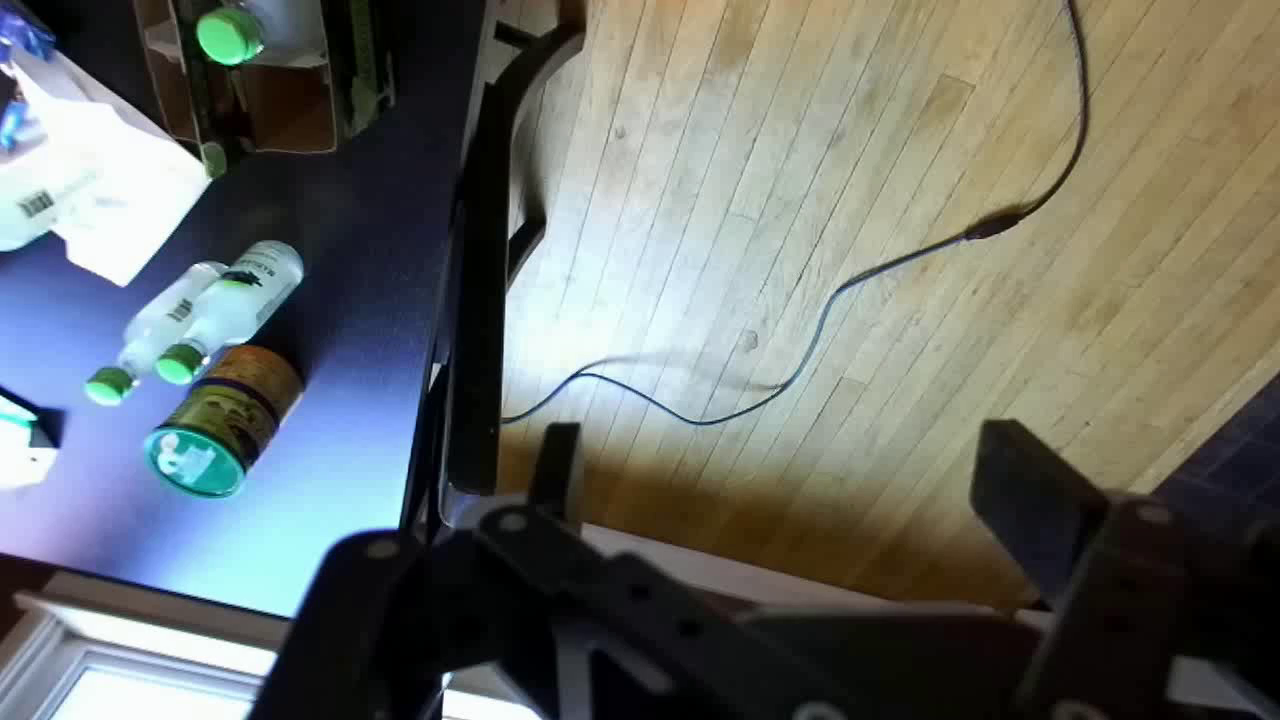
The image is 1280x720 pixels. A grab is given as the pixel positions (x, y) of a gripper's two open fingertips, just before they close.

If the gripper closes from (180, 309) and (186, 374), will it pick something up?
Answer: Yes

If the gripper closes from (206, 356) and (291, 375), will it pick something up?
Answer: No

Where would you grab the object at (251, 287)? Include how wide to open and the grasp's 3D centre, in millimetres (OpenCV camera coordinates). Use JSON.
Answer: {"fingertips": [[151, 330], [239, 354]], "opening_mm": 63, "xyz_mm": [-338, -17, 553]}

